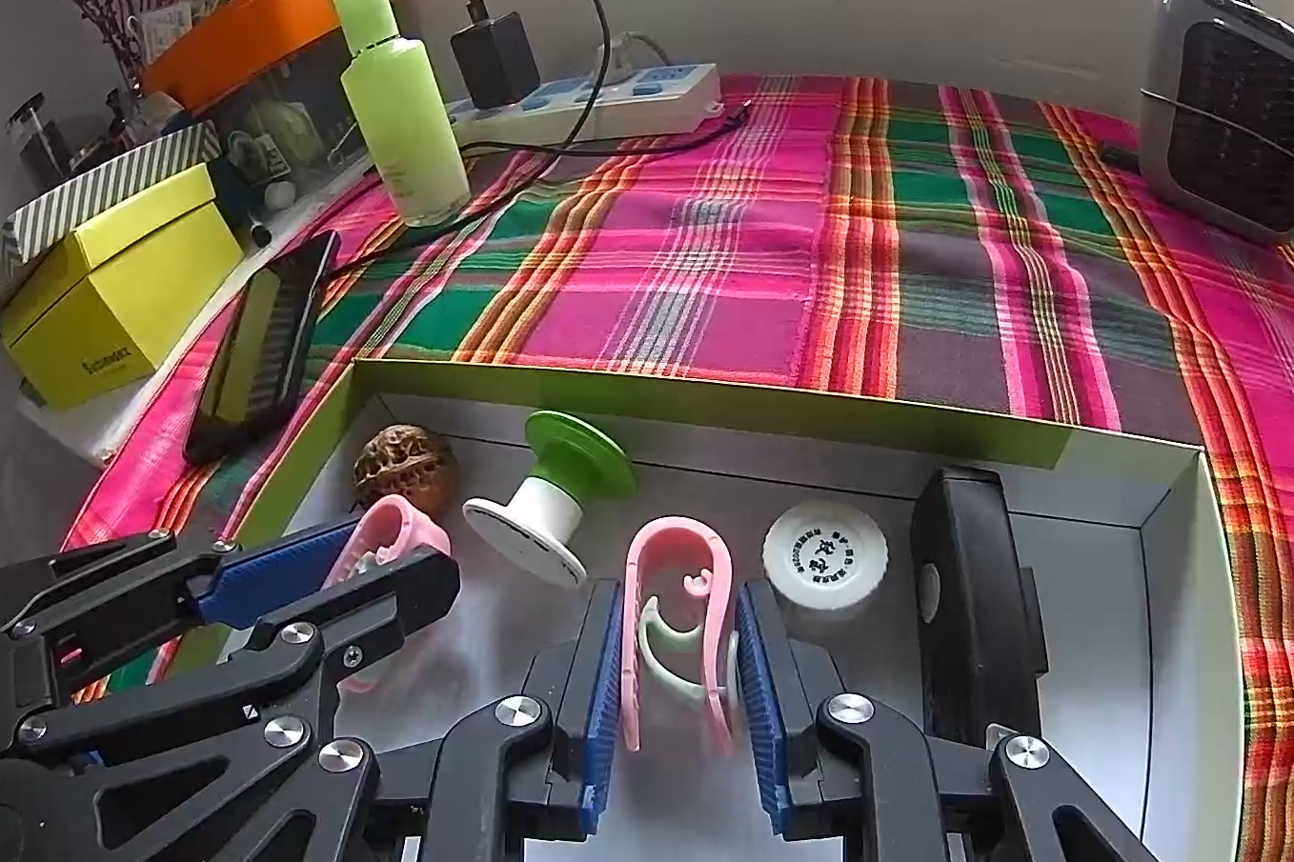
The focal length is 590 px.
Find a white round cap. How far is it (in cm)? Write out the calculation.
Location: (824, 553)
Endpoints: (765, 537), (884, 576)
Size in the image = √((884 − 765)² + (576 − 537)²) = 125 px
True size ≈ 2.7 cm
Depth = focal length × true size ÷ size in the image = 590 × 2.7 ÷ 125 = 12.7 cm
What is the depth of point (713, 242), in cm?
23.0
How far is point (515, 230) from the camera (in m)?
0.27
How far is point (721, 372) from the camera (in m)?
0.18
